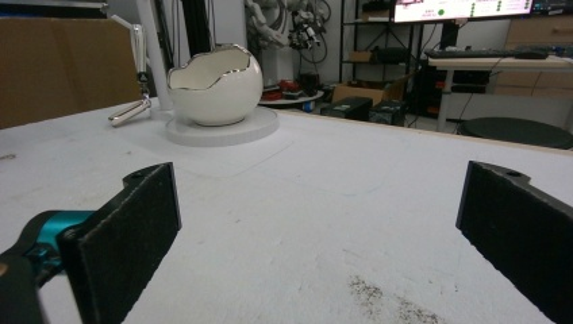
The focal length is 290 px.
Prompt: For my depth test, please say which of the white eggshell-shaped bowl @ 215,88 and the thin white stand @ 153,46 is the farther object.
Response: the thin white stand

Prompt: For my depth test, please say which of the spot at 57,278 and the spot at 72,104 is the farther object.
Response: the spot at 72,104

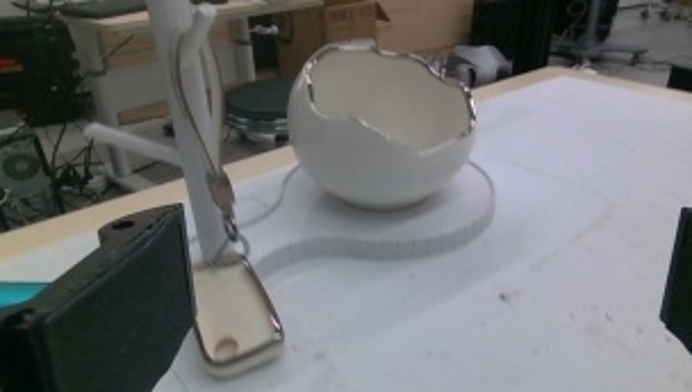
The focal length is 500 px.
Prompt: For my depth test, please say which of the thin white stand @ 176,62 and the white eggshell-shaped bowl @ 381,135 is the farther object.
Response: the white eggshell-shaped bowl

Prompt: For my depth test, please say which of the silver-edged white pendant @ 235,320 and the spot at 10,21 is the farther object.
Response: the spot at 10,21

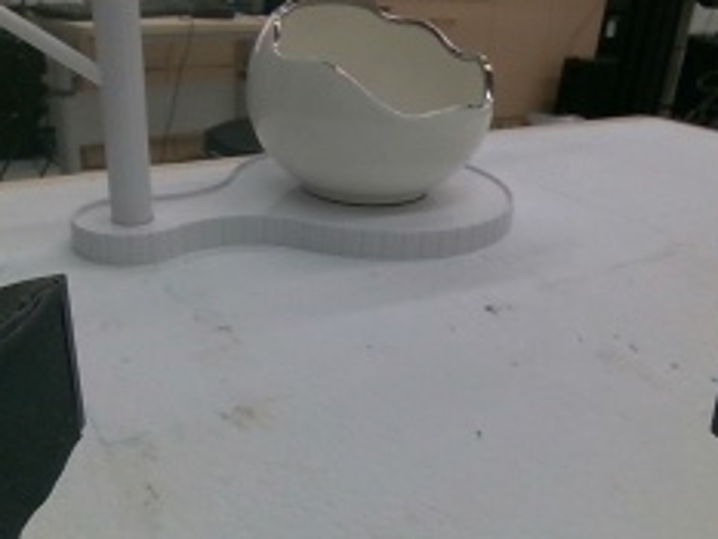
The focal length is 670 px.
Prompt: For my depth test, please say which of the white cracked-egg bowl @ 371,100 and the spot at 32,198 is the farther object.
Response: the spot at 32,198

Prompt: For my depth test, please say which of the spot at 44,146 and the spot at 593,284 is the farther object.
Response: the spot at 44,146

